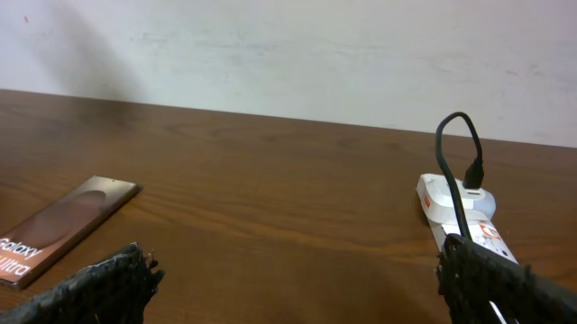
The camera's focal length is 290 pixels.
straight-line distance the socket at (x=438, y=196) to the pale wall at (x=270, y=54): 38.1cm
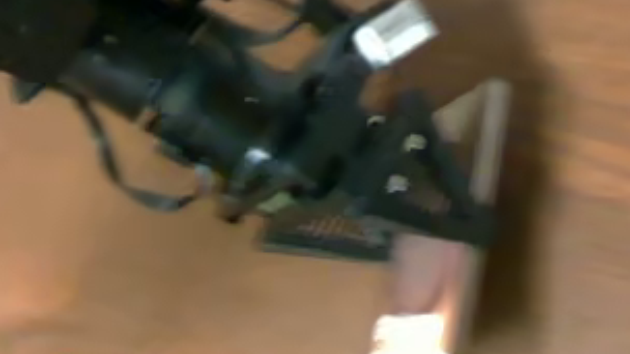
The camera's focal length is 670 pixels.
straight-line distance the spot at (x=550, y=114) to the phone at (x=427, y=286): 13.0cm
